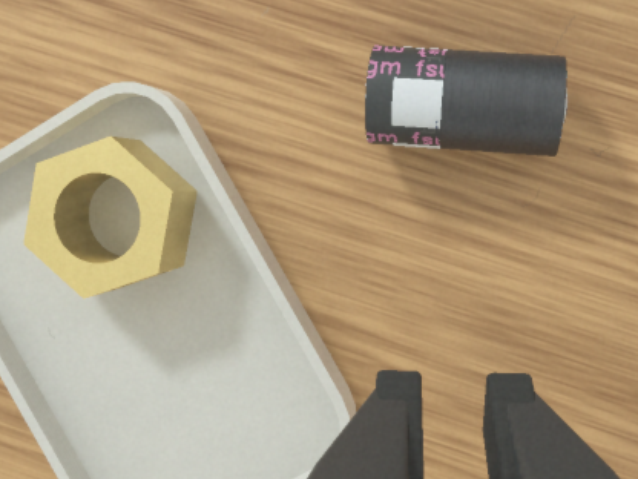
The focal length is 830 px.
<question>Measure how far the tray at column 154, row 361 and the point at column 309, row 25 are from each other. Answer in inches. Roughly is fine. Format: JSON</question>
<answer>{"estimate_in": 4}</answer>
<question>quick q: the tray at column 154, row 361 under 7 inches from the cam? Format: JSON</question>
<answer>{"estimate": false}</answer>
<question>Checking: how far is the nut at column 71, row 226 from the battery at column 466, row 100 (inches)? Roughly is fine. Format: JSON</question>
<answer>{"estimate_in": 5}</answer>
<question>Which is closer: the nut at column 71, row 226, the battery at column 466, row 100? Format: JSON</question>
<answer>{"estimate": "battery"}</answer>
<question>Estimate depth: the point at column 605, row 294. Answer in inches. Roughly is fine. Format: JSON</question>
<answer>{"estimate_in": 9}</answer>
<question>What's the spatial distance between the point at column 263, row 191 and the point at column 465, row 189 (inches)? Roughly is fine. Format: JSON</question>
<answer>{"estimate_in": 2}</answer>
